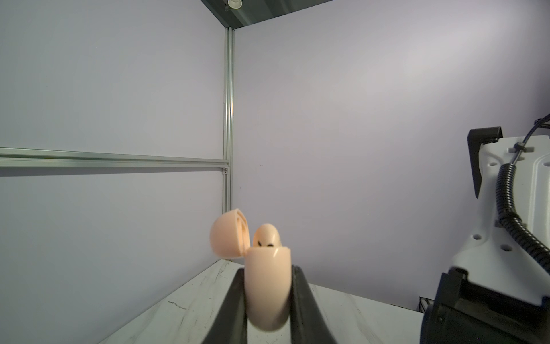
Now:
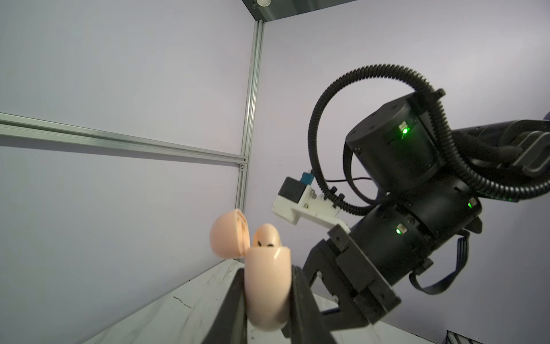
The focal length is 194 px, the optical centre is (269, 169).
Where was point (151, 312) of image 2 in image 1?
[147, 318]
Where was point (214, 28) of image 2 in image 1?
[185, 40]
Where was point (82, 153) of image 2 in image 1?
[64, 175]
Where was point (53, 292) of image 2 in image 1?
[49, 310]
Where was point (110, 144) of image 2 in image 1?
[92, 164]
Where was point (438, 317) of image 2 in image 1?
[411, 287]
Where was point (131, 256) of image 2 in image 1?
[123, 268]
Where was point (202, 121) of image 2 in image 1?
[181, 131]
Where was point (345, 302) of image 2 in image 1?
moved
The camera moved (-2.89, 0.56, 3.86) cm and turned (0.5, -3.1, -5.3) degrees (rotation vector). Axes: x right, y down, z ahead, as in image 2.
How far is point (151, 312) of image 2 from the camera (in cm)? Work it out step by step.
Same point in image 1: (147, 318)
Lens distortion: small, but non-square pixels can throw off triangulation
Depth by eye ≈ 47.5 cm
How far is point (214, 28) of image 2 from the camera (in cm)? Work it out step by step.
Same point in image 1: (185, 40)
Lens distortion: small, but non-square pixels can throw off triangulation
Depth by eye ≈ 62.2 cm
